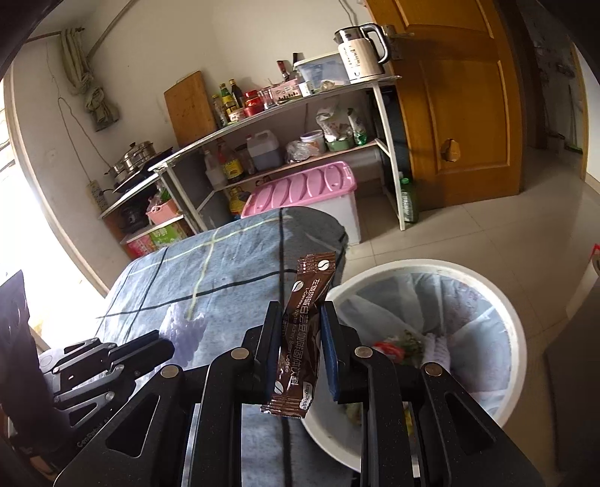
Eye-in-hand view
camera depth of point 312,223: 0.50 m
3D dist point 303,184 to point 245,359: 1.06 m
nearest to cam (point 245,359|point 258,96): point 245,359
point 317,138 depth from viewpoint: 1.11 m
